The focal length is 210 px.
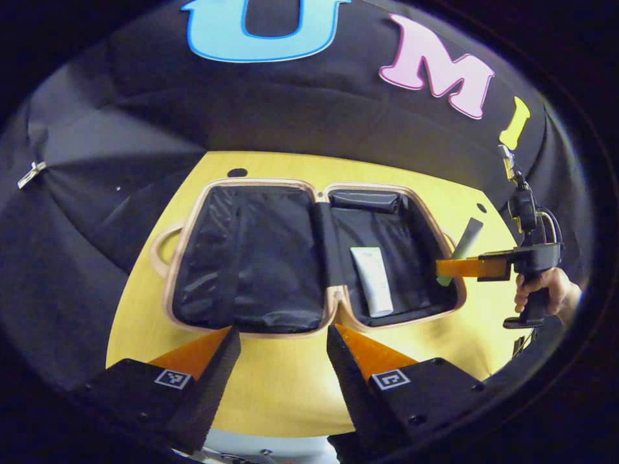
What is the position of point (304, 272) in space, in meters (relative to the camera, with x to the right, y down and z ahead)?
(-0.007, 0.067, 0.295)

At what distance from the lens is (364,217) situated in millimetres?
443

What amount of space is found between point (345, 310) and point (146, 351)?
0.321 metres

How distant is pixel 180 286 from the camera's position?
0.764ft

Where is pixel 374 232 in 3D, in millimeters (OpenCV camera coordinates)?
(136, 2, 416)

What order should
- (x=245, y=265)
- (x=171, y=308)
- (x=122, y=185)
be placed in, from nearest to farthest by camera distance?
(x=171, y=308) < (x=245, y=265) < (x=122, y=185)

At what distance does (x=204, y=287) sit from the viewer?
251 mm

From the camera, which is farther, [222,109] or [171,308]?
[222,109]

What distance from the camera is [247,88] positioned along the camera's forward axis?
13.17 inches

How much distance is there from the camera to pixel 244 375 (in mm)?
210

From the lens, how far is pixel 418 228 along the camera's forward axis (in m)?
0.404

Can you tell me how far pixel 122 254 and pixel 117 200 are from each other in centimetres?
19.2

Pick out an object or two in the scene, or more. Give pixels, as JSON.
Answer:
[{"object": "suitcase", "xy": [160, 247]}]

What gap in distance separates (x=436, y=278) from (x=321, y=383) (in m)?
0.286

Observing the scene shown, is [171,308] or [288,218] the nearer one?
[171,308]

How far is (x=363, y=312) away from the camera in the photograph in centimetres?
29.5

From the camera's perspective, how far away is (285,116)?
16.60 inches

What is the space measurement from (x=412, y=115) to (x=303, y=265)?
19.47 inches
